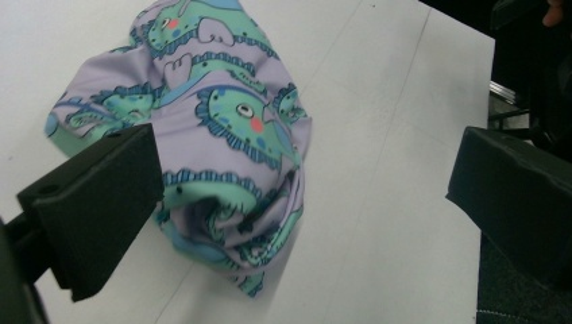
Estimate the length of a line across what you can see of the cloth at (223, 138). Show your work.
True span ≈ 16.3 cm
Edges: (118, 48), (303, 207)
Span in the image = √((303 − 118)² + (207 − 48)²) = 244 px
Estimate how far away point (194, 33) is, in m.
0.178
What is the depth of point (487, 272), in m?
0.250
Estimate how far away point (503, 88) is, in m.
1.402
